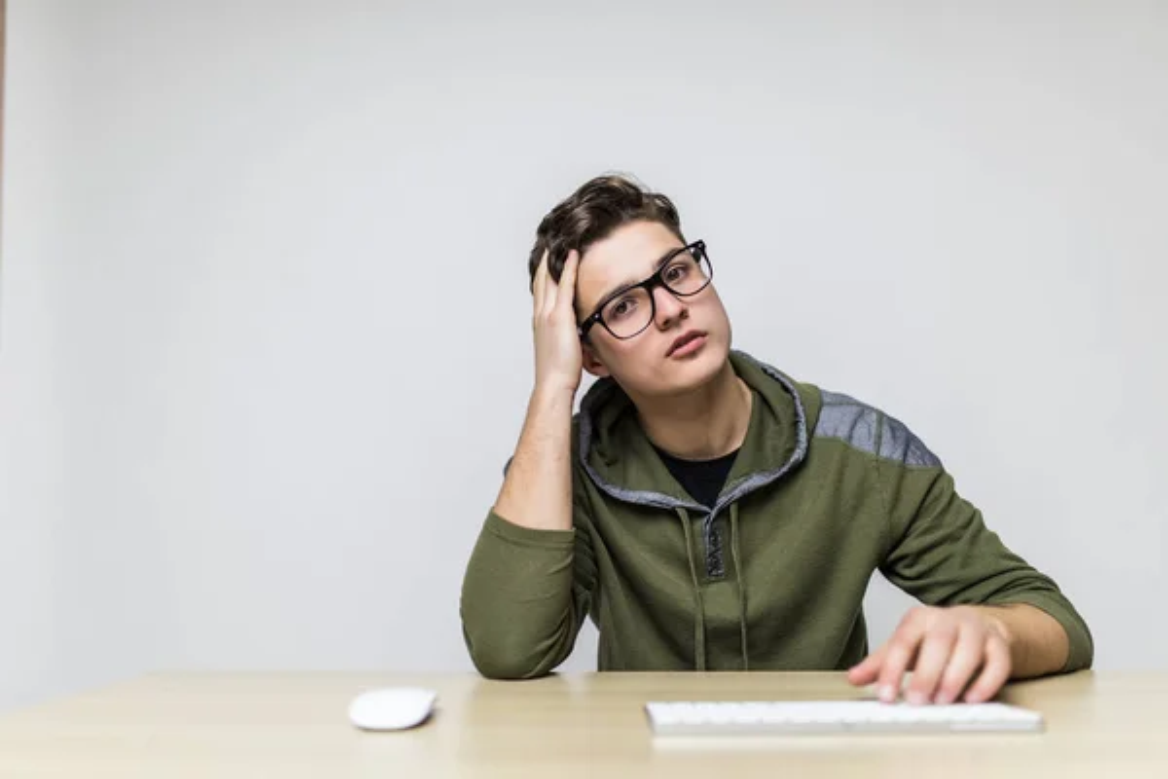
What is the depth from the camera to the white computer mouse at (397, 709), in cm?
94.1
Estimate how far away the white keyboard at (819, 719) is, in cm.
89.2
